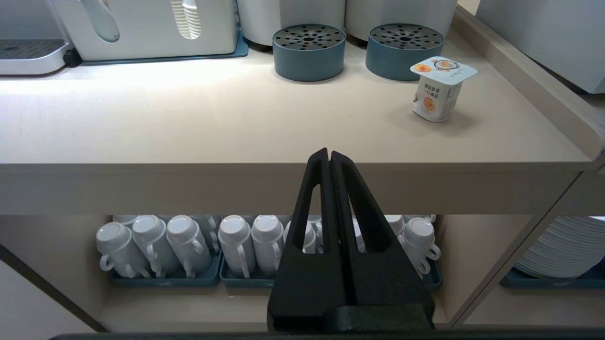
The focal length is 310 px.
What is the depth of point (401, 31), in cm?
52.3
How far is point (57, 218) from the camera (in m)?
0.606
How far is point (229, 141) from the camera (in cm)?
38.2
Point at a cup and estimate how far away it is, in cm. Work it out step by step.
Location: (439, 90)
Opposite edges: (416, 114), (450, 60)
Size in pixels = √((450 - 416)² + (114 - 60)²) = 64 px
Actual size ≈ 7.8 cm
Depth = focal length × actual size / size in pixels = 310 × 7.8 / 64 = 37.8 cm
